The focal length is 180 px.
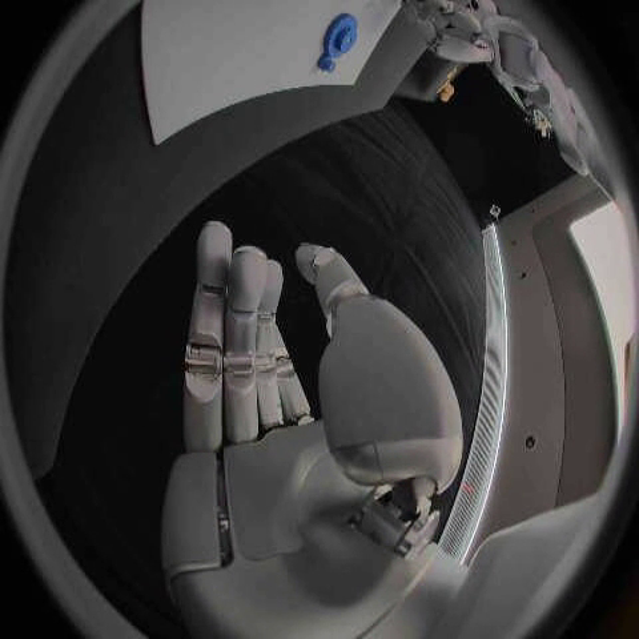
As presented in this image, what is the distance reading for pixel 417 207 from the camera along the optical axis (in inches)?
47.32

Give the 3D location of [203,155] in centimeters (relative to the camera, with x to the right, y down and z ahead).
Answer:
(-12.8, -15.1, 15.0)

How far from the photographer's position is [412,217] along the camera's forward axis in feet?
3.749

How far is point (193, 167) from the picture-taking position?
0.494 ft

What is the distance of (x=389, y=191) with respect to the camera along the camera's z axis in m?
1.063

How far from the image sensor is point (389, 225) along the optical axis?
3.308 feet

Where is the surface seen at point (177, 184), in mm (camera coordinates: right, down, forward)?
(-154, -122, 146)

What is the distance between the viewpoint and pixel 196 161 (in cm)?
14.9

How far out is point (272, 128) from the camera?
21.2 centimetres

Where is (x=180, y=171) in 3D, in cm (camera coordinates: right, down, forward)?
(-14.6, -12.9, 13.7)

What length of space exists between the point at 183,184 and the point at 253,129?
0.112 meters

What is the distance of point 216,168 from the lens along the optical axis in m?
0.185

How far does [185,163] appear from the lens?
13.6cm
